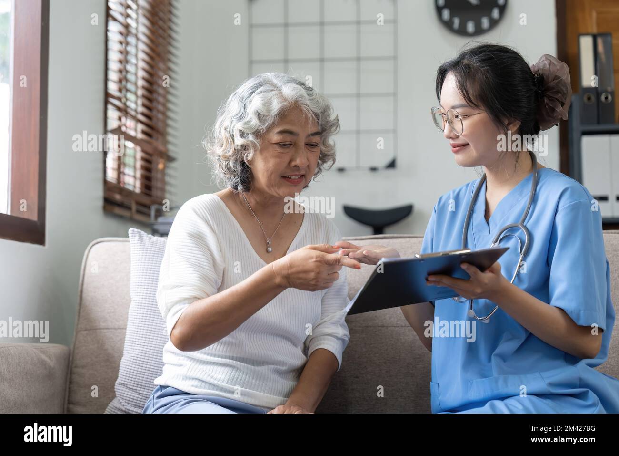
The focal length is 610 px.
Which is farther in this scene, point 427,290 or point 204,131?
point 204,131

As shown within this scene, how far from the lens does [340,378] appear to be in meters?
1.56

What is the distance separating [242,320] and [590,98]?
2251 mm

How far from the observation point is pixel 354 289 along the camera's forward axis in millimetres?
1635

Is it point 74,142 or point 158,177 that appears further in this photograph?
point 158,177

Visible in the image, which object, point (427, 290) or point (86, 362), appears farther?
point (86, 362)

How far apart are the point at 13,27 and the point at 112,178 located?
68 cm

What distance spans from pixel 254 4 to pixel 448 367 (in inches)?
102

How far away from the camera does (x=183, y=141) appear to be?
10.2ft

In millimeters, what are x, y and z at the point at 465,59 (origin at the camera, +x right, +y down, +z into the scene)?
(311, -335, 1225)

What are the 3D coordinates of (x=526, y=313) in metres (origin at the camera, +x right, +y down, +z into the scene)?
(0.36, 0.14, 1.02)

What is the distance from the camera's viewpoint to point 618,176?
2.66m

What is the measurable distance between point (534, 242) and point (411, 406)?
613mm

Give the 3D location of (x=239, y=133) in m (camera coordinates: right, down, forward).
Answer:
(-0.15, -0.21, 1.35)

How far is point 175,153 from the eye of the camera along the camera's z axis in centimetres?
305

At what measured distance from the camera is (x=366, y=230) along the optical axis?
10.3 ft

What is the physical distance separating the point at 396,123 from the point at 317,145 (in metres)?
1.86

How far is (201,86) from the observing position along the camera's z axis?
3.21m

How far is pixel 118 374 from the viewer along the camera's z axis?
63.9 inches

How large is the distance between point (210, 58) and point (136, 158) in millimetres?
916

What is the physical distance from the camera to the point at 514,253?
114 cm

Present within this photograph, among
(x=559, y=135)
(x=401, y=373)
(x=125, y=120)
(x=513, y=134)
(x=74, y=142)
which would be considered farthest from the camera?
(x=559, y=135)

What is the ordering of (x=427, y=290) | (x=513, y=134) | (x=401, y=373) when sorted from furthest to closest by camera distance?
(x=401, y=373), (x=513, y=134), (x=427, y=290)
